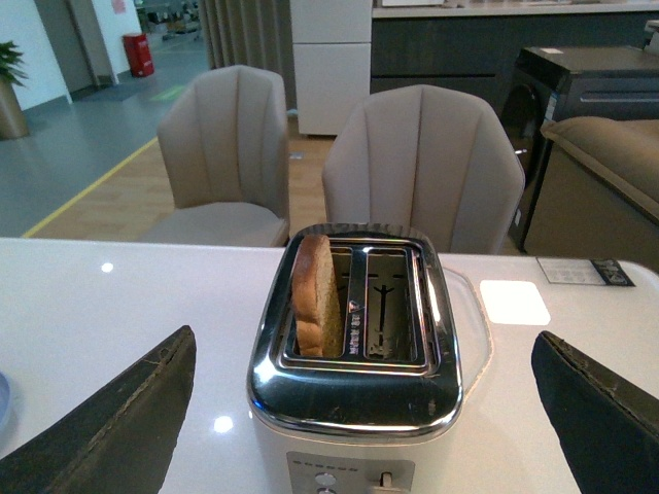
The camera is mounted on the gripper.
> how far ahead along the gripper direction is the bread seen at <314, 294>
No need to be exact.
Roughly 17 cm.
> L/R offset to the bread seen at <314, 294> from the tips? No need to be exact.
2 cm to the left, roughly.
> How far forward of the tool tip is the toaster seen at <355, 395>, along the tool axis? No need to be exact.
About 11 cm along the axis.
> Give the vertical distance between the gripper's pointing direction and the toaster seen at <355, 395> in the hand-mounted camera view. No need to be exact.
Just 15 cm down.
